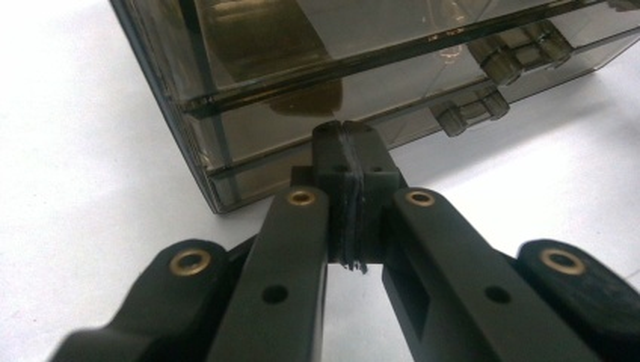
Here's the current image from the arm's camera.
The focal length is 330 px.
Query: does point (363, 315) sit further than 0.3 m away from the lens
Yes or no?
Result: No
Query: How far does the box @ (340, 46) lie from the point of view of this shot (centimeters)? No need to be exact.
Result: Looks like 7 cm.
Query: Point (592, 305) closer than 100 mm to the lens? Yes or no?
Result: Yes
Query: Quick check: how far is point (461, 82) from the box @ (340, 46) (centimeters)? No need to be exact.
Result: About 7 cm apart.
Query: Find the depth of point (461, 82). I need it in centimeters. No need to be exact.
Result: Point (461, 82) sits about 12 cm away.
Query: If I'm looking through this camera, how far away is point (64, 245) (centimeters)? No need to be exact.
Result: I'd say 11 cm.
